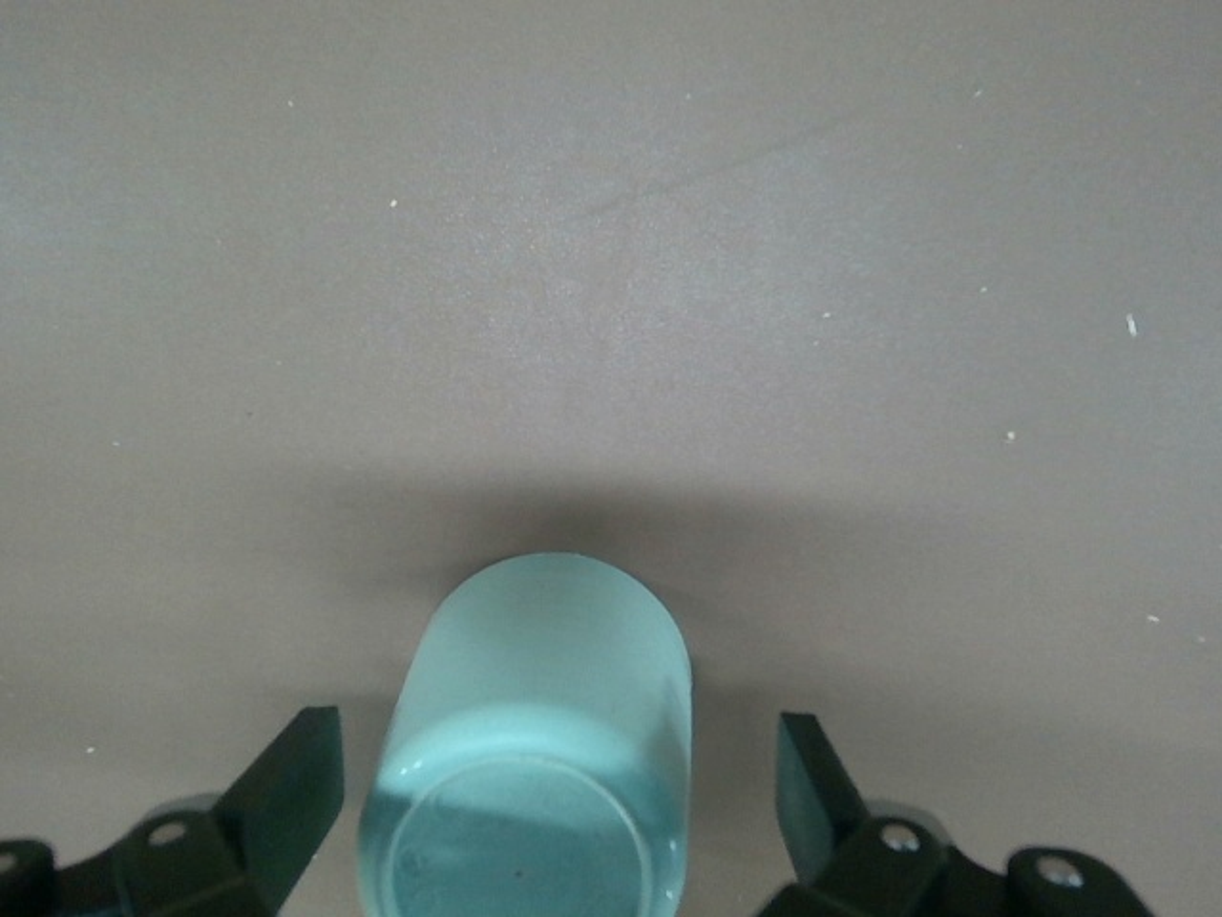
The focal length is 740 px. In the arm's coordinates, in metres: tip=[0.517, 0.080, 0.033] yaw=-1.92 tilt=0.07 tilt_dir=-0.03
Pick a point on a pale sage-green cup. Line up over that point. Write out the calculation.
Pale sage-green cup: at (554, 667)
Where the gripper would land: (567, 730)
Offset right in the image ≈ -0.001 m
Offset up in the image ≈ 0.022 m
Image right, in the arm's axes = (cos(yaw), sin(yaw)) = (cos(-1.92), sin(-1.92)) = (-0.342, -0.940)
Image up, in the arm's axes = (-sin(yaw), cos(yaw)) = (0.940, -0.342)
Move = offset right * image right + offset up * image up = -0.001 * (-0.342, -0.940) + 0.022 * (0.940, -0.342) = (0.021, -0.007) m
New position = tip + move = (0.517, 0.080) + (0.021, -0.007) = (0.538, 0.073) m
Distance to move = sqrt(0.021^2 + (-0.007)^2) = 0.022 m
Lined up before the move (within 0.02 m)? 0.022 >= 0.02, so no
